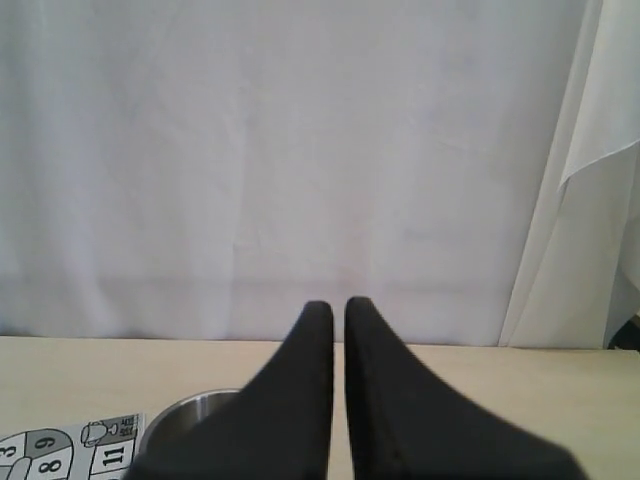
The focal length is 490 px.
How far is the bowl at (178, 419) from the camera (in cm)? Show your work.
Actual size ~ 12.3 cm
Edge pixels: (141, 444), (221, 390)
Size in the image = sqrt((221 - 141)**2 + (444 - 390)**2) = 97 px
Distance = focal length * actual size / size in the image = 490 * 12.3 / 97 = 62.1 cm
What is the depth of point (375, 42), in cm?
68.0
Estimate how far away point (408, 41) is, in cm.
68.1
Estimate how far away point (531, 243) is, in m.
0.791
